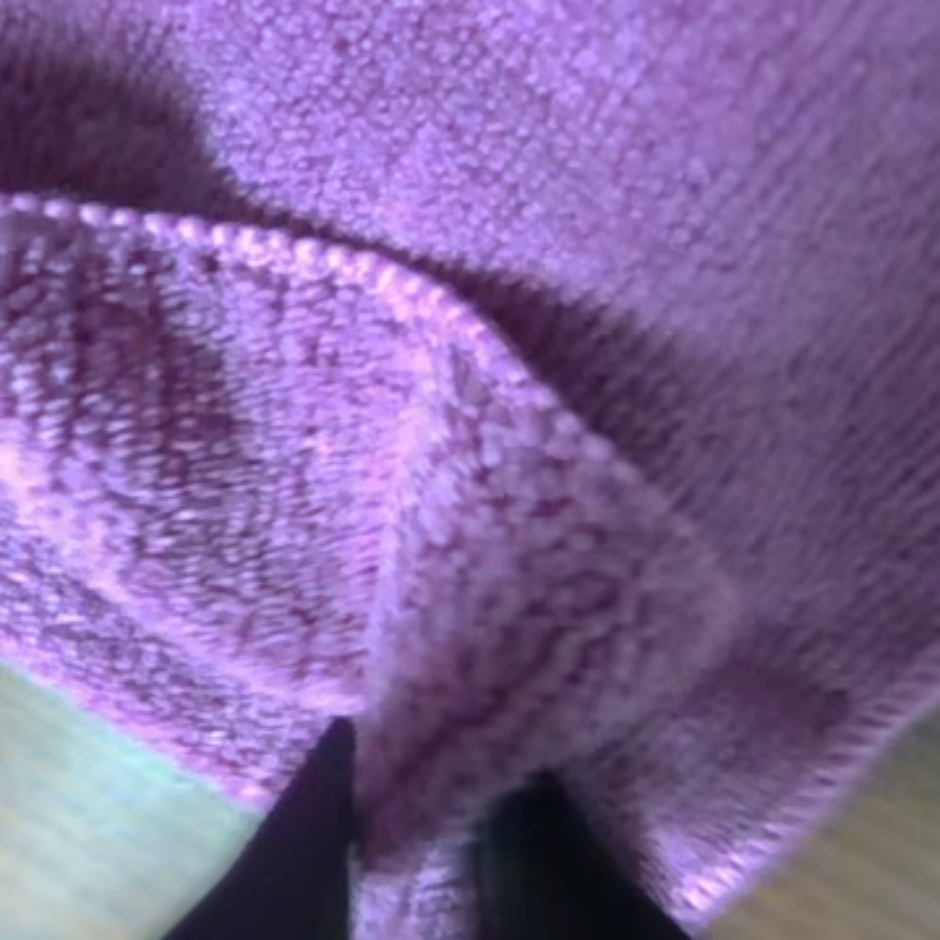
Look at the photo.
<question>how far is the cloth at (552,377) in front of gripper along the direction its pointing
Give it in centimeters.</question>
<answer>0.9 cm</answer>
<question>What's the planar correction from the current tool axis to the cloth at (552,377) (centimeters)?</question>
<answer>right by 1.4 cm / up by 4.4 cm</answer>
